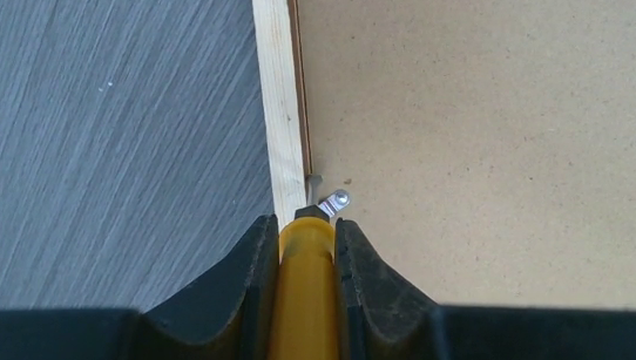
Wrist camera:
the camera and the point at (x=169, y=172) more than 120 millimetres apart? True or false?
True.
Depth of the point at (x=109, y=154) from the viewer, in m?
0.256
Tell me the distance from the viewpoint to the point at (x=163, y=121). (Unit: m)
0.242
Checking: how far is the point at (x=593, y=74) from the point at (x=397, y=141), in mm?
75
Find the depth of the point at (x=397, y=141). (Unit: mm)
209
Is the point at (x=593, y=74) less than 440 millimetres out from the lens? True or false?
True.
